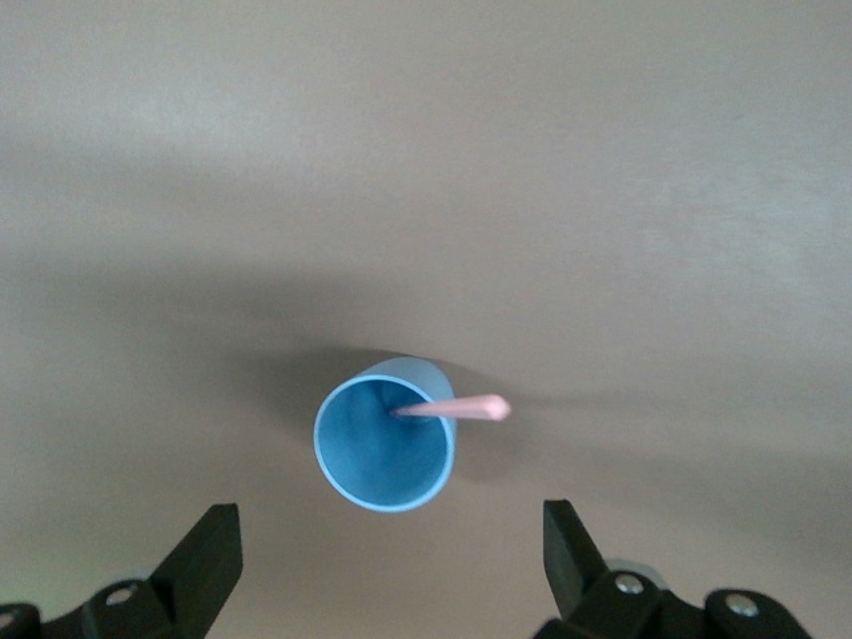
Aligning the TCP with the blue cup at (x=382, y=446) requires a shift to the left.
From where the picture was taken, the blue cup at (x=382, y=446) is about 354 millimetres away.
Depth-wise, along the approach, the pale-pink chopstick at (x=454, y=409) lies in front of the fingers by 121 millimetres.
To bring the tool in line with the pale-pink chopstick at (x=454, y=409), nudge it right.
